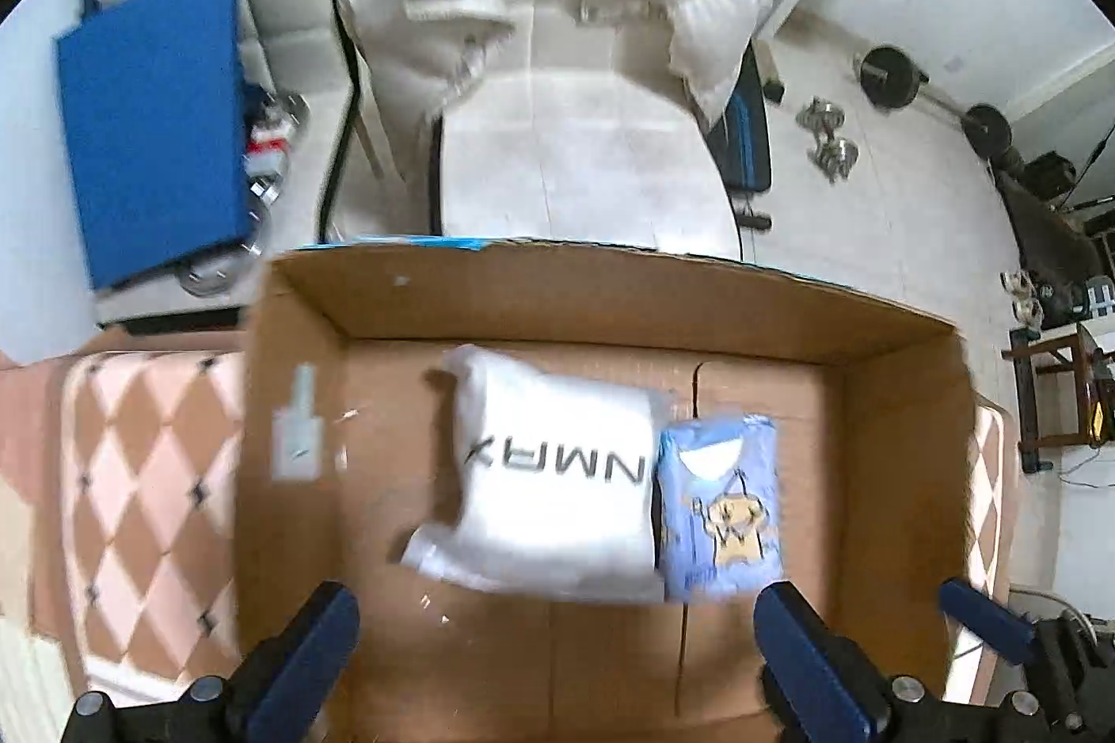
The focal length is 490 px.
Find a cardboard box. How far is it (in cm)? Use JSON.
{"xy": [898, 475], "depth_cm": 23.9}
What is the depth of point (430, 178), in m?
0.592
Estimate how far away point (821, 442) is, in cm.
29.2
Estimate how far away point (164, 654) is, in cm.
23.9
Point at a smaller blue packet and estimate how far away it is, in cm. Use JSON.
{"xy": [721, 507], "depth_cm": 24.5}
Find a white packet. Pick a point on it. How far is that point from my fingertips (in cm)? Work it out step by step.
Where the fingertips would meet: pixel (551, 566), depth ~ 13.1 cm
White packet: pixel (551, 475), depth ~ 21.9 cm
Ahead = object depth - fingertip depth = 21.9 - 13.1 = 8.8 cm
Right of the fingertips ~ 0.0 cm
Down from the fingertips ~ -1.8 cm
Distance = sqrt(ahead**2 + right**2 + down**2) = sqrt(8.8**2 + 0.0**2 + (-1.8)**2) = 9.0 cm
